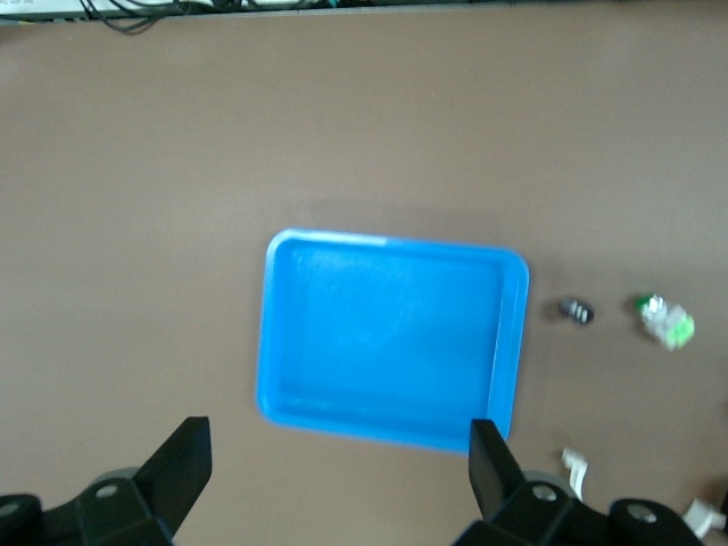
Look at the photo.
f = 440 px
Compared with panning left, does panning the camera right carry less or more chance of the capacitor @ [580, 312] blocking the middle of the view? more
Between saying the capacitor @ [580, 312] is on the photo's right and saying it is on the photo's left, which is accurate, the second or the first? the first
